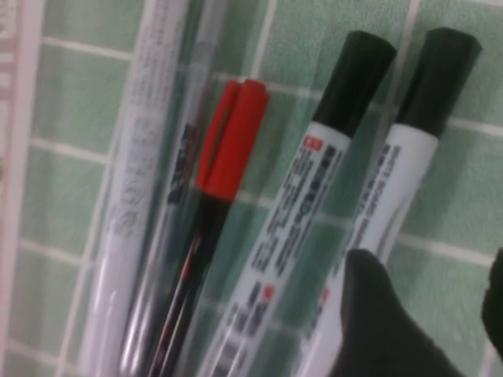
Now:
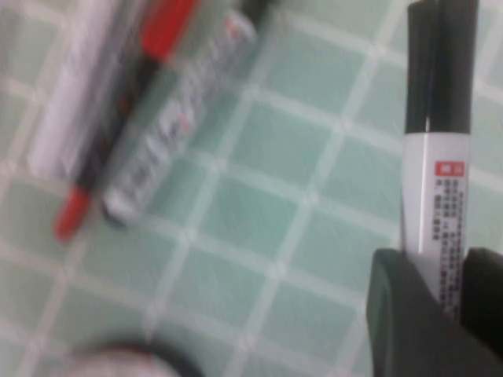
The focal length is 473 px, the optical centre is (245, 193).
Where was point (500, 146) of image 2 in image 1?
out of view
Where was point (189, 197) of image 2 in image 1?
out of view
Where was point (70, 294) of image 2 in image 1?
out of view
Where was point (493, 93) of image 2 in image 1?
out of view
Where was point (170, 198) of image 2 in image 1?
out of view
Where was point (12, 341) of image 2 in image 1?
out of view
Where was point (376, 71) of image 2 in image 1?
out of view
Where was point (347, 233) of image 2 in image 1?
out of view
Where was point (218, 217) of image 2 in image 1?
out of view
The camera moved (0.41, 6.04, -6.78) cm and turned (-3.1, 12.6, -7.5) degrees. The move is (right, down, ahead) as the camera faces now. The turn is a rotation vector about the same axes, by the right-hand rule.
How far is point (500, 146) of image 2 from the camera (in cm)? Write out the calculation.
Match in image 1: out of view, so can't triangulate
Depth by eye ≈ 23.5 cm
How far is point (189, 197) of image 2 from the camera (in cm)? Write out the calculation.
Match in image 1: out of view, so can't triangulate
Depth by eye ≈ 24.2 cm
